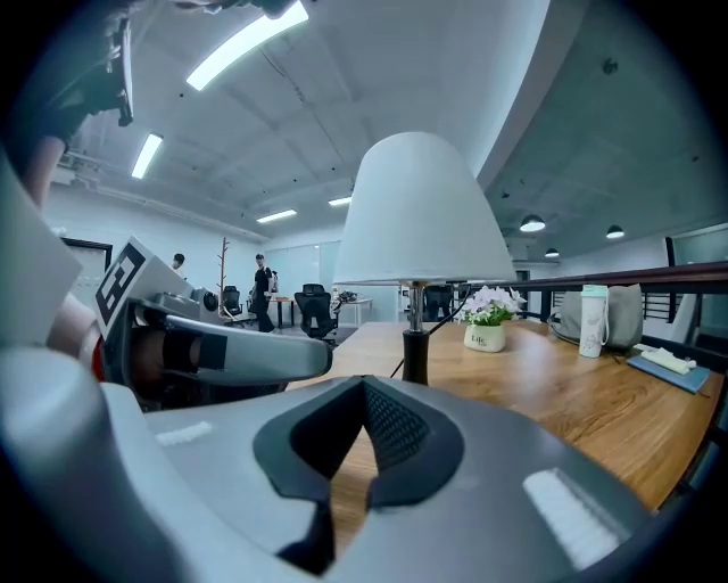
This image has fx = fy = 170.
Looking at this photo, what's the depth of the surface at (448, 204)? About 0.117 m.
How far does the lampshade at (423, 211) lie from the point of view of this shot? About 0.119 m.
